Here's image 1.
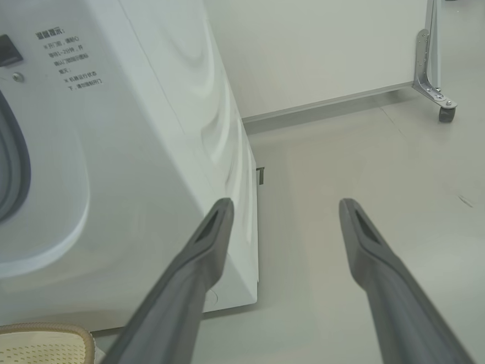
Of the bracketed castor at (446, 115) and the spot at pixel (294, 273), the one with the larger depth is the bracketed castor at (446, 115).
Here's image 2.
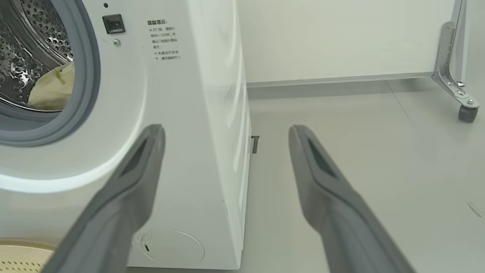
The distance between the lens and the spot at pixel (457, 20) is ninety-eight centimetres.
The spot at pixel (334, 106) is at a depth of one hundred eleven centimetres.
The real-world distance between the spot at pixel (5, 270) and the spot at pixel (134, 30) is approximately fifty-two centimetres.
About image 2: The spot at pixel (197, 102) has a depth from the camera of thirty-eight centimetres.
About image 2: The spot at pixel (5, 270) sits fifty-four centimetres from the camera.
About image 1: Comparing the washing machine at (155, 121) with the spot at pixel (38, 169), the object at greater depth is the spot at pixel (38, 169).
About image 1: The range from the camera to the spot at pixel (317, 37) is eighty-four centimetres.
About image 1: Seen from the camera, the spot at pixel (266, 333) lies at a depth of forty-six centimetres.
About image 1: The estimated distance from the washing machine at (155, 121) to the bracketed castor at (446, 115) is eighty-seven centimetres.
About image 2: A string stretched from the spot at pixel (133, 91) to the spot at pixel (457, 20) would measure one hundred one centimetres.
